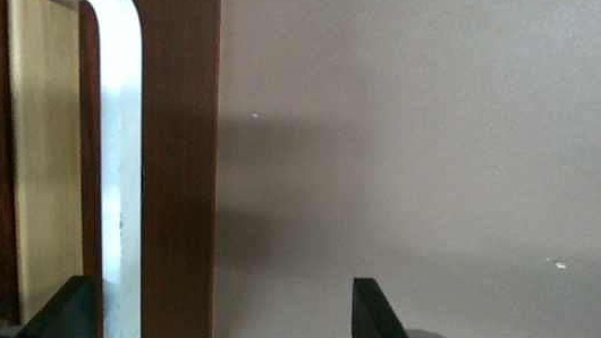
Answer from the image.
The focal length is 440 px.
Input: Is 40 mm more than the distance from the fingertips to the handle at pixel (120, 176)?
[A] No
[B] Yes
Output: A
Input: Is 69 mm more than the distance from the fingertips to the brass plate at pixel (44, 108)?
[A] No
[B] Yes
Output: A
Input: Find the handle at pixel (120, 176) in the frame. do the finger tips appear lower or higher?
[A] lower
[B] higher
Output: A
